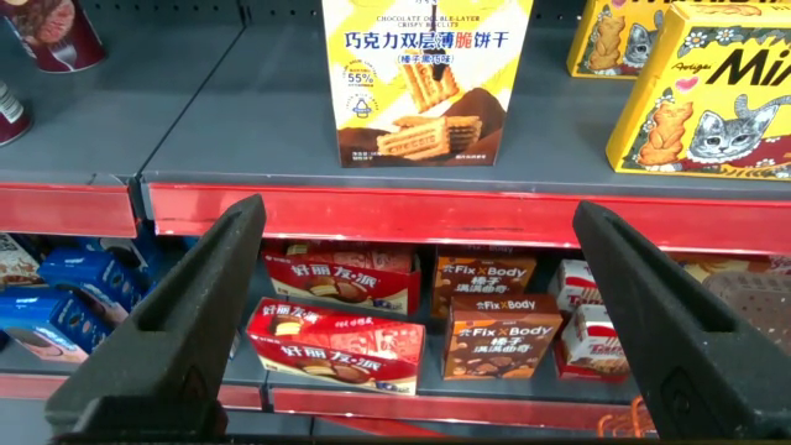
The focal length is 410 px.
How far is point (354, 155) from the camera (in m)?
0.300
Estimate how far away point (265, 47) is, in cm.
46.3
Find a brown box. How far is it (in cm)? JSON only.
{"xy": [501, 326], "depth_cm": 51.1}
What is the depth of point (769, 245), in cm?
30.0
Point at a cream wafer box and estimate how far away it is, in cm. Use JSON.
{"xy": [424, 53], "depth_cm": 24.4}
